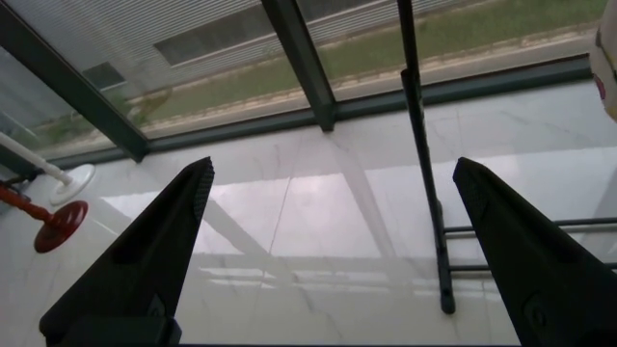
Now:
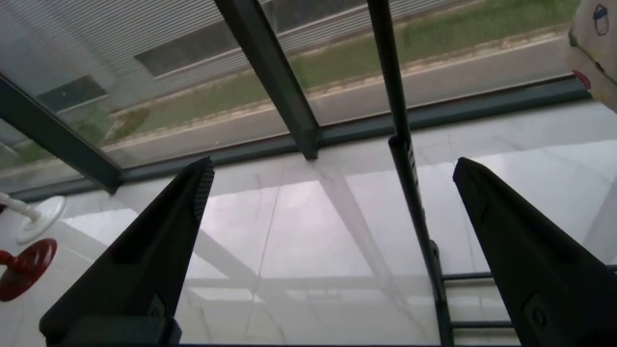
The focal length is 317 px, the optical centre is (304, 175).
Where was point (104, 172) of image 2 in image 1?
[132, 142]
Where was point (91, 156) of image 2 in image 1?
[121, 126]
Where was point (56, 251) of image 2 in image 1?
[86, 212]
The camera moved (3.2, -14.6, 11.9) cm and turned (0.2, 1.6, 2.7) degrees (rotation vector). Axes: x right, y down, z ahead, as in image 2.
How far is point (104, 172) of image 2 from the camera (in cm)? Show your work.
Match in image 1: (132, 142)
Lens distortion: small
Without the rotation = (132, 142) rotated by (-0.2, -1.6, -2.7) degrees = (119, 151)
Disparity in y = 151 − 172 = -21 px
Pixels from centre = 151 − 175 = -24 px
Depth = (focal length × move down − pixels from centre × move ahead) ÷ disparity = (317 × (-14.6) − (-24) × 11.9) ÷ (-21) = (-4628.2 − (-285.6)) ÷ (-21) = -4342.6 ÷ (-21) = 206.8 cm
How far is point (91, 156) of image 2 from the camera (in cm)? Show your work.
Match in image 1: (121, 126)
Lens distortion: small
Without the rotation = (121, 126) rotated by (-0.2, -1.6, -2.7) degrees = (107, 135)
Disparity in y = 135 − 156 = -21 px
Pixels from centre = 135 − 175 = -40 px
Depth = (focal length × move down − pixels from centre × move ahead) ÷ disparity = (317 × (-14.6) − (-40) × 11.9) ÷ (-21) = (-4628.2 − (-476)) ÷ (-21) = -4152.2 ÷ (-21) = 197.7 cm
